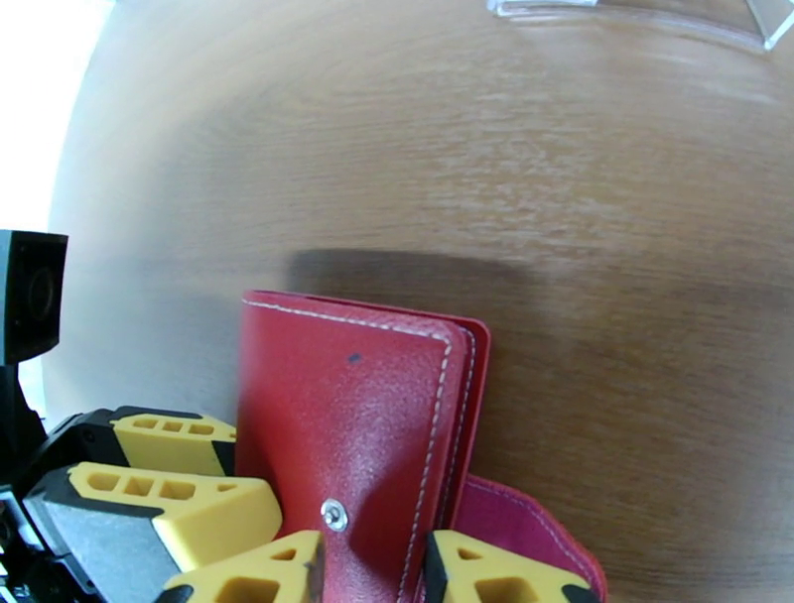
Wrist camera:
depth of the wallet at 362,394
Reply in plain English.

The wallet at 362,394 lies at roughly 9.4 centimeters from the camera.

How far should you strafe to line up with the wallet at 362,394? Reply in plain English.

Taken left-right from the claw, the wallet at 362,394 is located 0.9 centimeters left.

Work out whether, in its camera frame, the gripper shifts up or down to point straight at the wallet at 362,394. Reply in plain English.

In the camera picture, the jaws need to travel toward the wallet at 362,394 by going up.

